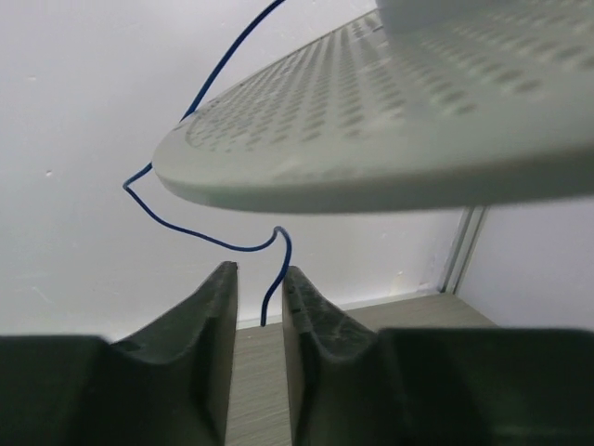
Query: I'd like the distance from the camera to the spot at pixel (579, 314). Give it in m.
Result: The spot at pixel (579, 314) appears at a camera distance of 0.643 meters.
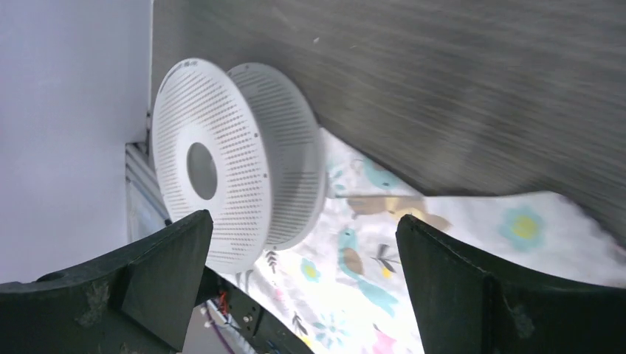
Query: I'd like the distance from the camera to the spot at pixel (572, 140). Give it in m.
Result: The spot at pixel (572, 140) appears at a camera distance of 0.164 meters.
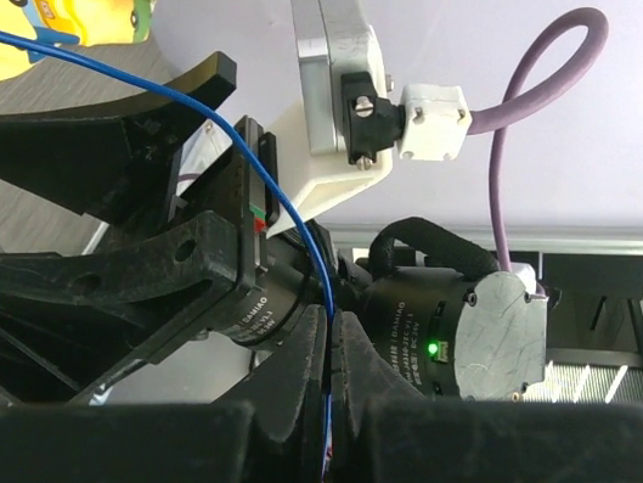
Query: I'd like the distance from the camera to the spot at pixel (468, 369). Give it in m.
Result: The spot at pixel (468, 369) appears at a camera distance of 0.181 meters.
